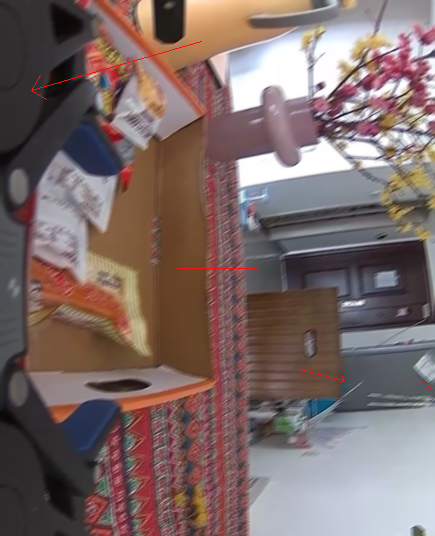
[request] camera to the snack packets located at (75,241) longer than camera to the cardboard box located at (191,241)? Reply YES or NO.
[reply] NO.
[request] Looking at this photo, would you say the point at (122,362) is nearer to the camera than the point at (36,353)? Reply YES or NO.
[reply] NO.
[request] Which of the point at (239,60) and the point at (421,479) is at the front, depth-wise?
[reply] The point at (421,479).
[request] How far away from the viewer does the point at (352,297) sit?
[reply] Roughly 451.7cm.
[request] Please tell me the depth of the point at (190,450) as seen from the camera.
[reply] Roughly 41.6cm.
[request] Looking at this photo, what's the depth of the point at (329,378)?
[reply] Roughly 109.9cm.
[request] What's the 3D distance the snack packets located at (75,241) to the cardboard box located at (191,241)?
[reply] Roughly 15.5cm.
